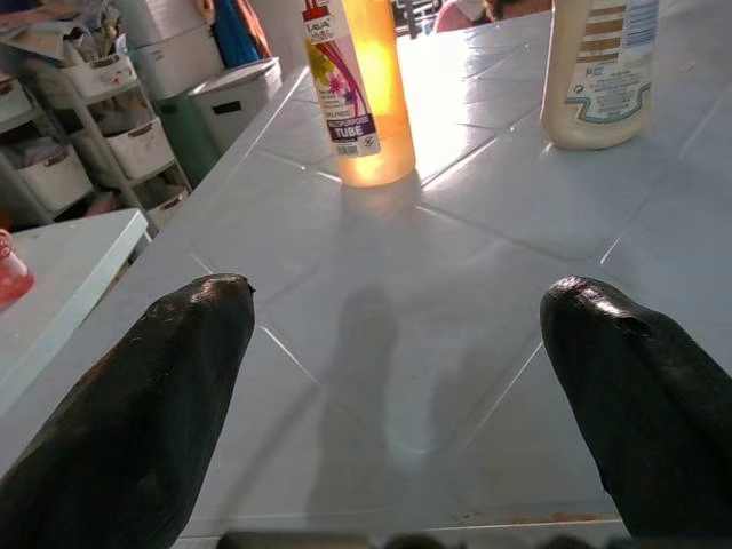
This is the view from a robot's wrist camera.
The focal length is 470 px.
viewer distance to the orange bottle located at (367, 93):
27.3 cm
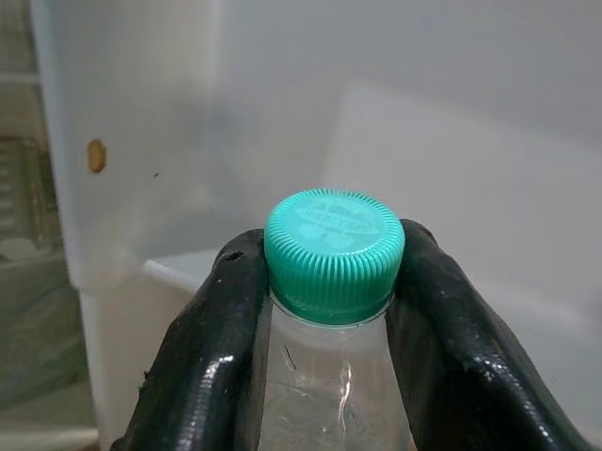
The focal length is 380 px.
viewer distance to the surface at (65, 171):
15.0 cm
